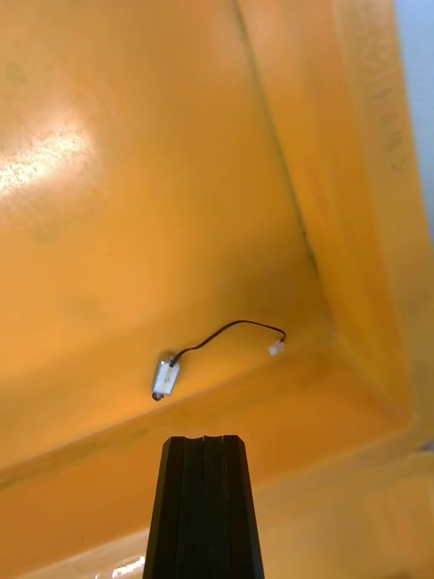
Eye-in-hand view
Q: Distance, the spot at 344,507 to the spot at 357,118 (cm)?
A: 28.0
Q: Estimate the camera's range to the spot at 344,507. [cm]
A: 26.4
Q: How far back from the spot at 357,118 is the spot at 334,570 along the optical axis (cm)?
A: 19.9
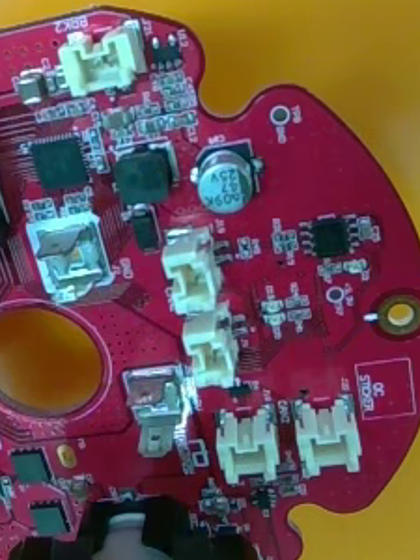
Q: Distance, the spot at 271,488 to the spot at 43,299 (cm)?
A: 4.8
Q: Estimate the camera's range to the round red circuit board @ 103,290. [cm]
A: 10.8
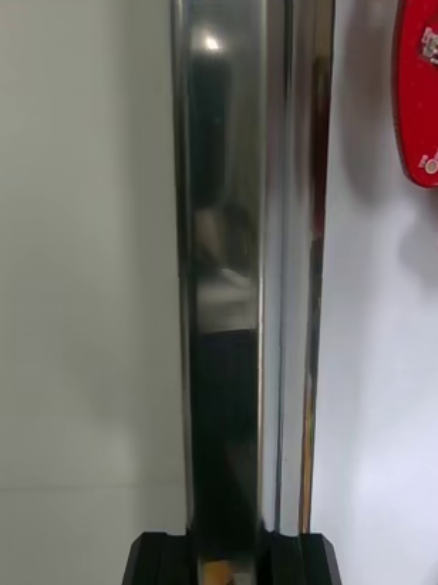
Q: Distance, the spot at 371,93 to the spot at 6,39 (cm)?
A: 6.8
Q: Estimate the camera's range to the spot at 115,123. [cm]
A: 10.5
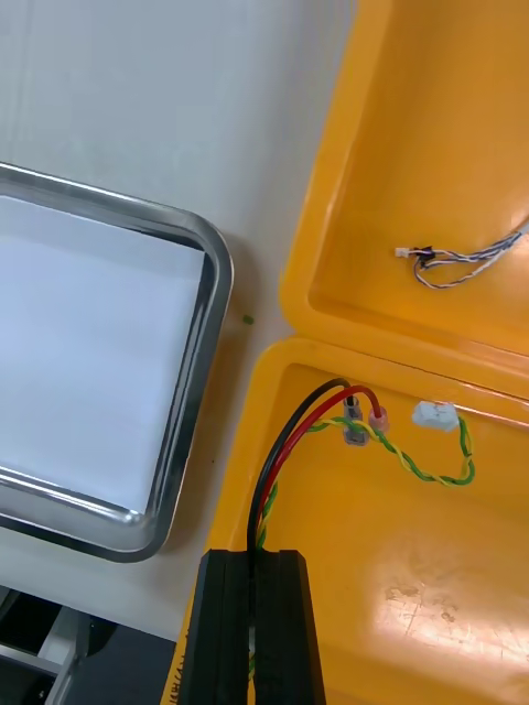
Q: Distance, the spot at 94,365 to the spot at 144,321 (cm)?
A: 5.3
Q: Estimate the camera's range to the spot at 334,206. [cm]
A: 22.7
